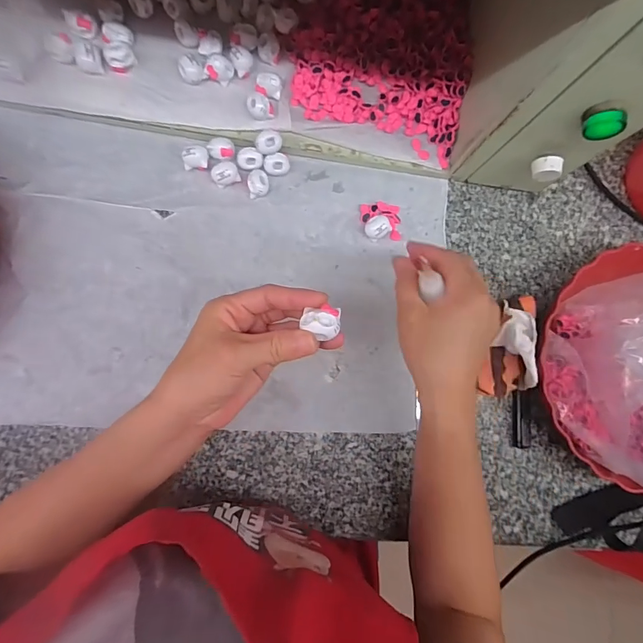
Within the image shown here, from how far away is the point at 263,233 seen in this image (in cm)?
40.0

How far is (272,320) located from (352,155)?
0.718ft

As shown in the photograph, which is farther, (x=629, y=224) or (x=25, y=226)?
(x=629, y=224)

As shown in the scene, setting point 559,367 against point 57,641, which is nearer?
point 57,641

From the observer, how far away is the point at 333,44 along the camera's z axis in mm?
394

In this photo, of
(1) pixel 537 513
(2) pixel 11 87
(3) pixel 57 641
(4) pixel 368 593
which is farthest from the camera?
(1) pixel 537 513

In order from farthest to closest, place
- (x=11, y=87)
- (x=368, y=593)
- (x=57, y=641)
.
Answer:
1. (x=11, y=87)
2. (x=368, y=593)
3. (x=57, y=641)

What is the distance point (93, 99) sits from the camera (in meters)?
0.380

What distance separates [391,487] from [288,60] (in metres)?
0.444

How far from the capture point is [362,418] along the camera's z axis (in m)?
0.403

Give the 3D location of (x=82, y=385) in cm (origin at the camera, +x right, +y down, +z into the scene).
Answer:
(-22.2, 6.0, 36.8)

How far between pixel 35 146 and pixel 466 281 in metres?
0.414

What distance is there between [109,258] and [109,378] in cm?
11.5

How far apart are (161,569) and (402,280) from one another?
0.239 m

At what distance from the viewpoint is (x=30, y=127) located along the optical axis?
14.99 inches

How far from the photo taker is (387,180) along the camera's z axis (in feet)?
1.391

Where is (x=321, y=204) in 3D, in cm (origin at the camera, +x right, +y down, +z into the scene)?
(0.0, -12.1, 41.1)

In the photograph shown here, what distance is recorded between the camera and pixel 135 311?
0.382m

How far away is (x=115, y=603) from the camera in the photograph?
0.190 meters

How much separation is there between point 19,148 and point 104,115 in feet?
0.278

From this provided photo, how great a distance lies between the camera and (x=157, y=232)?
15.42 inches

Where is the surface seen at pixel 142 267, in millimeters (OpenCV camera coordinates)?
(-175, -53, 387)
